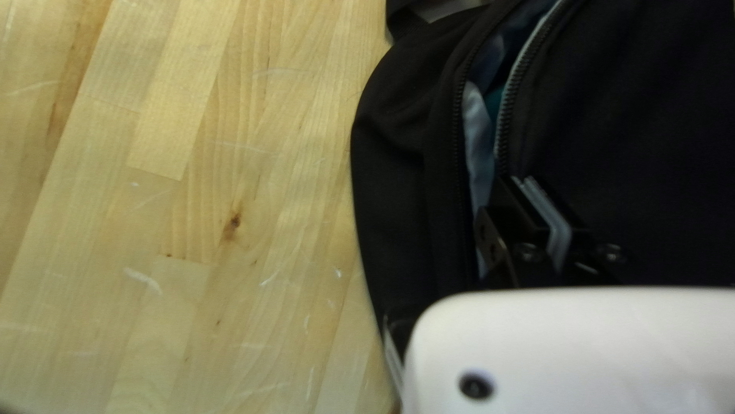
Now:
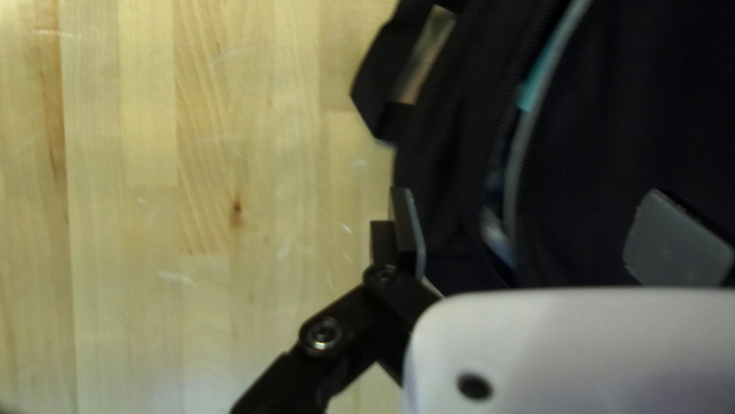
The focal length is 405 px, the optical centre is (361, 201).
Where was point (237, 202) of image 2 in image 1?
[237, 215]
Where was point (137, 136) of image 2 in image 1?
[156, 117]
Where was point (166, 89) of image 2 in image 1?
[203, 82]
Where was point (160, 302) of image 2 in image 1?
[114, 303]
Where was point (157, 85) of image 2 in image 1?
[195, 75]
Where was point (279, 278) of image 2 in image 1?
[254, 309]
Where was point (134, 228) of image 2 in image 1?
[117, 212]
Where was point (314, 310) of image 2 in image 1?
[280, 353]
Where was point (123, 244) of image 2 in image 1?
[98, 226]
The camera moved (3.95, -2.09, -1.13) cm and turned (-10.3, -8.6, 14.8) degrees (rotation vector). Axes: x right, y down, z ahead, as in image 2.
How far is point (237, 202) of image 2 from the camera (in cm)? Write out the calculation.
In image 1: (237, 215)
Lens distortion: small
With the camera's turn undone = (237, 215) rotated by (10.3, 8.6, -14.8) degrees = (298, 166)
Disparity in x = 298 − 237 = 61 px
Pixels from centre = 298 − 361 = -63 px
Depth = (focal length × move right − pixels from centre × move ahead) ÷ disparity = (405 × 3.95 − (-63) × (-1.13)) ÷ 61 = (1599.75 − 71.19) ÷ 61 = 1528.56 ÷ 61 = 25.1 cm
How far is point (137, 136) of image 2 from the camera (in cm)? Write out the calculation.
In image 1: (156, 117)
Lens distortion: small
With the camera's turn undone = (156, 117) rotated by (10.3, 8.6, -14.8) degrees = (197, 94)
Disparity in x = 197 − 137 = 60 px
Pixels from centre = 197 − 361 = -164 px
Depth = (focal length × move right − pixels from centre × move ahead) ÷ disparity = (405 × 3.95 − (-164) × (-1.13)) ÷ 60 = (1599.75 − 185.32) ÷ 60 = 1414.43 ÷ 60 = 23.6 cm
